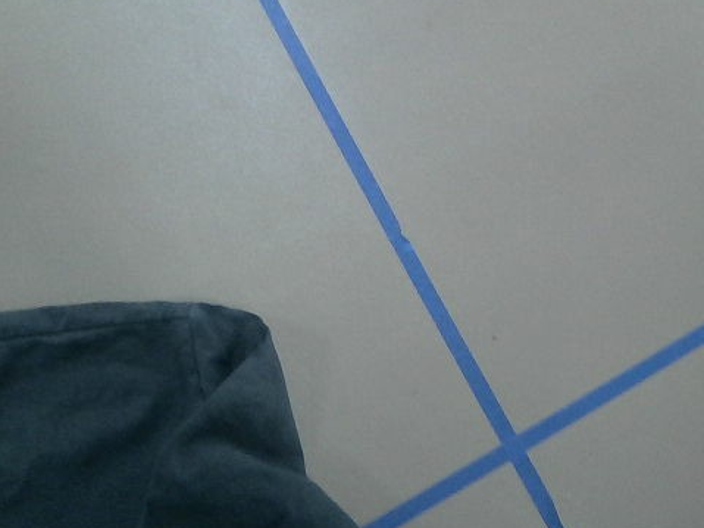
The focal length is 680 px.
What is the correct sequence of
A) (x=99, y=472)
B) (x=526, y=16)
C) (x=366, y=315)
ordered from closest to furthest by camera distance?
(x=99, y=472) < (x=366, y=315) < (x=526, y=16)

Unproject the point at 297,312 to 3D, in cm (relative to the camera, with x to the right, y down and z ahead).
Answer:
(-3.0, 2.7, 37.5)

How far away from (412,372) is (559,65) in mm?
209

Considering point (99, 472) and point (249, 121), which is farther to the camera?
point (249, 121)

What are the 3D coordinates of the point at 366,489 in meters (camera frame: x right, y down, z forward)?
(0.008, 0.119, 0.357)

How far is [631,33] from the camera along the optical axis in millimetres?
427

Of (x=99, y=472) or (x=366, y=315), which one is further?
(x=366, y=315)

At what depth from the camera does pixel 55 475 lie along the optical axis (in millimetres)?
341

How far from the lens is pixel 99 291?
0.368m

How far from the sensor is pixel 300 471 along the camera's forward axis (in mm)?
344

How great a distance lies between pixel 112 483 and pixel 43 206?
0.155m

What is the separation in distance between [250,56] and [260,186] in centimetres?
8.0

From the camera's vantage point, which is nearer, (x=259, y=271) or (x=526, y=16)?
(x=259, y=271)

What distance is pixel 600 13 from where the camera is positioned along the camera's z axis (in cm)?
42.9

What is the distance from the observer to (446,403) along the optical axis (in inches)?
14.60

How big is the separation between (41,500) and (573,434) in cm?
28.2

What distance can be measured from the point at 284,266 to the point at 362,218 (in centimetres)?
5.3

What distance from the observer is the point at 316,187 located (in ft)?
1.285

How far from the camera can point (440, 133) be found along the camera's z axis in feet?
1.327

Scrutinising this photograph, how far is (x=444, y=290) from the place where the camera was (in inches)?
15.15

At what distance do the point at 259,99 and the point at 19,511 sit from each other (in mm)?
256

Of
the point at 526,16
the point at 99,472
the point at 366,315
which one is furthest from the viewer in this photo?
the point at 526,16

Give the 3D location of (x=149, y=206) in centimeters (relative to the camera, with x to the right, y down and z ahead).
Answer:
(-11.3, -3.2, 38.1)
